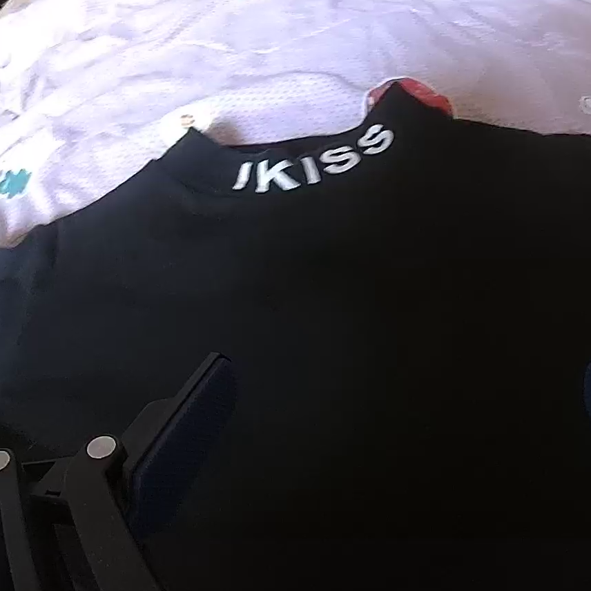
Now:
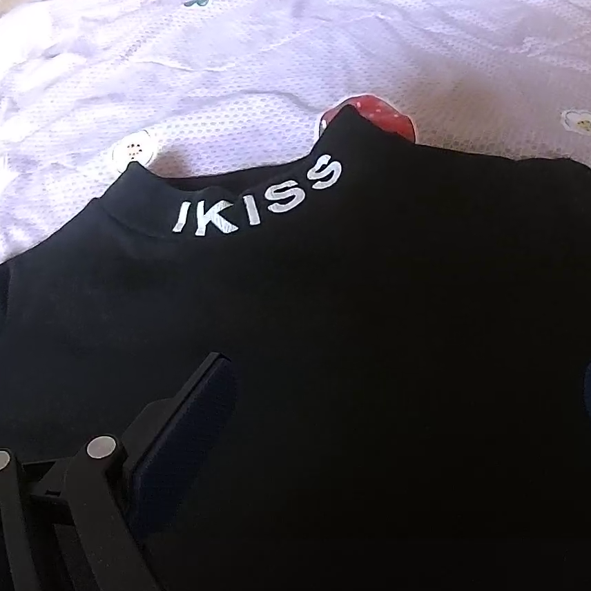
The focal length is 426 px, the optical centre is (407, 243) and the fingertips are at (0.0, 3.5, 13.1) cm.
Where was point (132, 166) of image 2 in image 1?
[190, 132]
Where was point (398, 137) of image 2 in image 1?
[439, 112]
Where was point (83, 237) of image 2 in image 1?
[141, 194]
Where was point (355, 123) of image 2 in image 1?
[402, 98]
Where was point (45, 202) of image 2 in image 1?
[94, 168]
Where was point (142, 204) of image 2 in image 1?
[202, 164]
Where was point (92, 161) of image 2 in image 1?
[144, 130]
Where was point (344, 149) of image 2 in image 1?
[394, 120]
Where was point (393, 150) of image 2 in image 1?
[435, 122]
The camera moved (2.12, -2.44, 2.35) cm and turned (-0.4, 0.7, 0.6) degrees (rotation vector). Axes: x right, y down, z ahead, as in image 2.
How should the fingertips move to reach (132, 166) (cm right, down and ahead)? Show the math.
Same point in image 1: (190, 132)
Lens distortion: too large to triangulate
Estimated depth ≈ 20.2 cm
Right of the camera ≈ -15.6 cm
Down from the camera ≈ -4.3 cm
From the fingertips = (right, down, depth) − fingertips = (-15.6, -4.3, 20.2) − (0.0, 3.5, 13.1) = (-15.6, -7.8, 7.1) cm
Between the fingers? no
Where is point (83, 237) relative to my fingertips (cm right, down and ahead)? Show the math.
Same point in image 1: (141, 194)
Lens distortion: too large to triangulate
Estimated depth ≈ 18.5 cm
Right of the camera ≈ -17.9 cm
Down from the camera ≈ -0.3 cm
From the fingertips = (right, down, depth) − fingertips = (-17.9, -0.3, 18.5) − (0.0, 3.5, 13.1) = (-17.9, -3.8, 5.4) cm
Between the fingers? no
